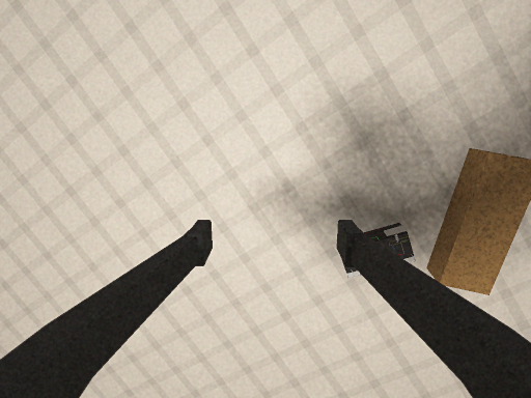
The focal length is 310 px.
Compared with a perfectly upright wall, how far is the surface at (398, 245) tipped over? about 90 deg
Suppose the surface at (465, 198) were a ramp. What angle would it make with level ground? about 89 deg
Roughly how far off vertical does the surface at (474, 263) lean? about 90 deg
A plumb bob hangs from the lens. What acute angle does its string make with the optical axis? about 17 deg
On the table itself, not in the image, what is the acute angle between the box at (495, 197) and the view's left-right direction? about 80 deg
